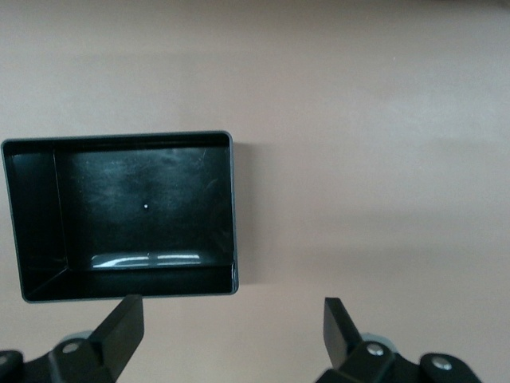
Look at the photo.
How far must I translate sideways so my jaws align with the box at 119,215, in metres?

Roughly 0.222 m left for the box at 119,215.

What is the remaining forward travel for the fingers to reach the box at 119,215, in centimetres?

36.9 cm or so.

